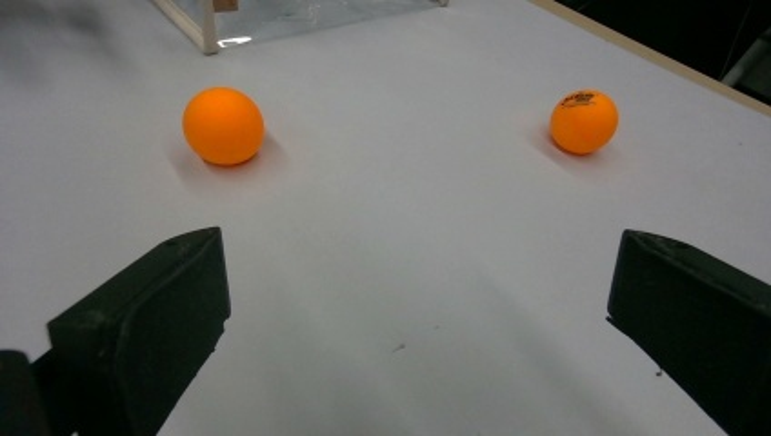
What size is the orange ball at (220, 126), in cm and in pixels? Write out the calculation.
Actual size ≈ 3.8 cm
Endpoints: (182, 126), (262, 126)
Size in pixels = 262 − 182 = 80 px
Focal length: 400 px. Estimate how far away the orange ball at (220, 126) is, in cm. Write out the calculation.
Distance from the camera = focal length × actual size ÷ size in pixels = 400 × 3.8 ÷ 80 = 19.0 cm
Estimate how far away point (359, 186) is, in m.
0.217
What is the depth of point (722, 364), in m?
0.066
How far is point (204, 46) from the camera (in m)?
0.280
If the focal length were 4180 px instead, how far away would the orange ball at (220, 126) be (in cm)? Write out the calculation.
Distance from the camera = focal length × actual size ÷ size in pixels = 4180 × 3.8 ÷ 80 = 198.6 cm
